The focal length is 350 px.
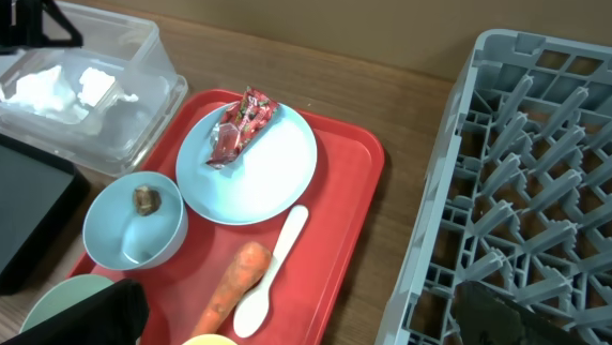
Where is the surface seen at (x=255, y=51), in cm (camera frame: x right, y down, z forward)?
(-8.3, -19.7, 56.5)

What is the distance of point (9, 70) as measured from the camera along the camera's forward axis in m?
0.566

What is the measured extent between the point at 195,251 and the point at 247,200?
0.283ft

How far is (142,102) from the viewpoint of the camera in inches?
18.64

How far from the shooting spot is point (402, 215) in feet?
1.354

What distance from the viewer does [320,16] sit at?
49.5 cm

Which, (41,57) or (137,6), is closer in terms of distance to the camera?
(41,57)

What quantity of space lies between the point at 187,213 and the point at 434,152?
1.033 ft

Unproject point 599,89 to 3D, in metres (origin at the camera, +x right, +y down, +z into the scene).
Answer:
(0.344, -0.097, 0.409)

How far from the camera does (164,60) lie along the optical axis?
1.596 feet

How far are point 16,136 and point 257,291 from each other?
0.461m

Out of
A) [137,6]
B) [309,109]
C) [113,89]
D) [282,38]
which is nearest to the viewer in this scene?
[113,89]

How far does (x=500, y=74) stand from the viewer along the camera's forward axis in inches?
17.34

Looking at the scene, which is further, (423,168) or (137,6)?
(137,6)

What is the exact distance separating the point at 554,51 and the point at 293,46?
1.159ft

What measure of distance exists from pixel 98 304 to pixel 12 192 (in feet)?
1.794

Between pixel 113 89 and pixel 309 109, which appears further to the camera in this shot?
pixel 309 109

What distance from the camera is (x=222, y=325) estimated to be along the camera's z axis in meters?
0.370

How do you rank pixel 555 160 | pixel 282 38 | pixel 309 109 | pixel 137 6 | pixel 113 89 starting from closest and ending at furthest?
pixel 555 160, pixel 113 89, pixel 309 109, pixel 282 38, pixel 137 6

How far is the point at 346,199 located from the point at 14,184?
18.46 inches

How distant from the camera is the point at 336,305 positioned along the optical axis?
37.3 centimetres

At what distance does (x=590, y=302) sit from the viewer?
13.70 inches

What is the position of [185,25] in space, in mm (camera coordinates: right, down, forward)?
(-216, -264, 614)
